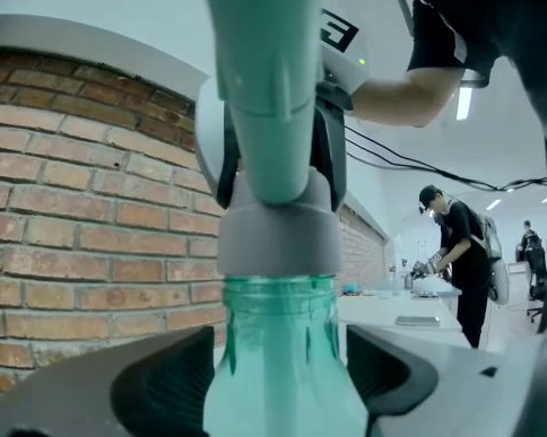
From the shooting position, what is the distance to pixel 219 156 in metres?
0.089

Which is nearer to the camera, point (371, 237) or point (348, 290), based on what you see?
point (348, 290)

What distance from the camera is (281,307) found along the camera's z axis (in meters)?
0.061

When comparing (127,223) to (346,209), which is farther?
(346,209)

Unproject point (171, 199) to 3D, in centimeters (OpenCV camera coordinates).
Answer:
(-24.8, -5.2, 38.9)

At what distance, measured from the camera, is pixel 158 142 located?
387 millimetres

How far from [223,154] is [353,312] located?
804 millimetres

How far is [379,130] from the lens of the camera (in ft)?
8.035

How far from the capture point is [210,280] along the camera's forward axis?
0.415 meters

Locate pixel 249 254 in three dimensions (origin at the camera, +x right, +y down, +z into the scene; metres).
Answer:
(-0.010, 0.014, 0.066)

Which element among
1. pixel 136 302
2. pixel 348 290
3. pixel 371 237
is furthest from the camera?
pixel 371 237

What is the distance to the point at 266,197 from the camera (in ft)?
0.221

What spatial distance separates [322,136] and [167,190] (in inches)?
15.59

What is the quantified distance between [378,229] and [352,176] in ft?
4.276

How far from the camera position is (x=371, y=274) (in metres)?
1.708

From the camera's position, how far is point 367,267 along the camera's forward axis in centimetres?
162.1

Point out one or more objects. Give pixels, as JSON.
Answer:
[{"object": "clear teal spray bottle", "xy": [287, 409]}]

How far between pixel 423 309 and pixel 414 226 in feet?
9.108
